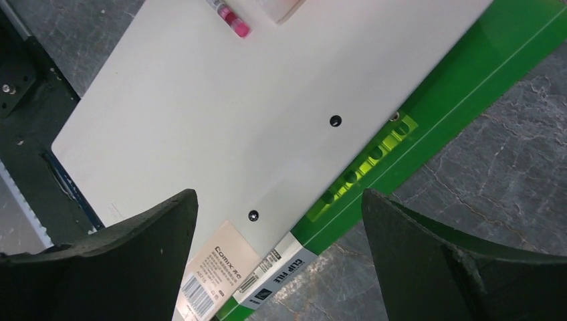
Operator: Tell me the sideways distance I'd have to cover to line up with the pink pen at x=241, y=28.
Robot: Left: 0.029 m.
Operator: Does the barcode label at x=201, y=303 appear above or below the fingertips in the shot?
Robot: Below.
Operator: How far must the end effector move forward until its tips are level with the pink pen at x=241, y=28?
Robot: 0.133 m.
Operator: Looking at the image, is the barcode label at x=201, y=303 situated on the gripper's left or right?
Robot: Left.
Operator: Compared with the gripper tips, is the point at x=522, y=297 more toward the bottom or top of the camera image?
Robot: Bottom.
